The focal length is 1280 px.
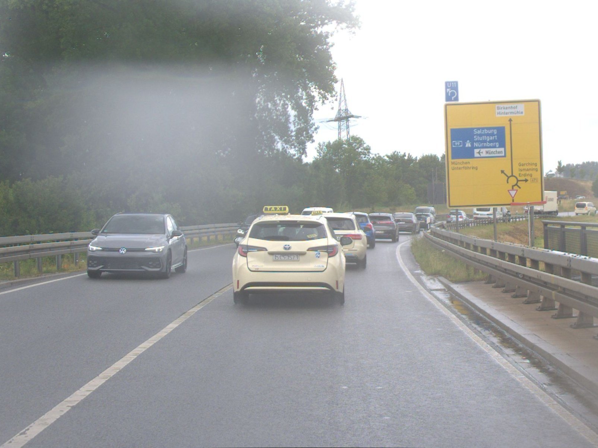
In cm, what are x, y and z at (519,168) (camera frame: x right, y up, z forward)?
(933, 233, 5409)

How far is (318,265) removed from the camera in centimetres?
1915

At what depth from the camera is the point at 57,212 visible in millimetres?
44331

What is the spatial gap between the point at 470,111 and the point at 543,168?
3889 millimetres

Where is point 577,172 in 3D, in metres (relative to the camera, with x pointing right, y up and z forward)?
(11.58, 2.13, 53.11)

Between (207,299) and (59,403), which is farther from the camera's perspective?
(207,299)

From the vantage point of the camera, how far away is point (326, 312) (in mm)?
19212

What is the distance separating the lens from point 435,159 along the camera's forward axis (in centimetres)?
5443

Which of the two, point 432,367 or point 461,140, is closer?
point 432,367

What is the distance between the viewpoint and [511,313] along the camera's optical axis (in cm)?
1811

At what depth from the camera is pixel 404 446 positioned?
844 centimetres

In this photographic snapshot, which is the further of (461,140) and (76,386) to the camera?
(461,140)

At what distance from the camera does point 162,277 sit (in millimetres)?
28800

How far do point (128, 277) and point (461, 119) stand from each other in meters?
28.5

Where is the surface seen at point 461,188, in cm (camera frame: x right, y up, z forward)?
(693, 150, 5444)

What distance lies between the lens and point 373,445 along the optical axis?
8429 millimetres

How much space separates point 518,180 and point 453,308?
34759 millimetres

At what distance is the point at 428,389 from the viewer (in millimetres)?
10984

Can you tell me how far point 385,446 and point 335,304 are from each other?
12221 mm

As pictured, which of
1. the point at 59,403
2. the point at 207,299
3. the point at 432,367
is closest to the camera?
the point at 59,403

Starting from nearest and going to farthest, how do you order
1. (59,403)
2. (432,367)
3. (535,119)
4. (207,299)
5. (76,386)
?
(59,403) → (76,386) → (432,367) → (207,299) → (535,119)

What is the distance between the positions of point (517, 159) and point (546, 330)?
39280mm

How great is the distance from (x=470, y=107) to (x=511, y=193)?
4.01 m
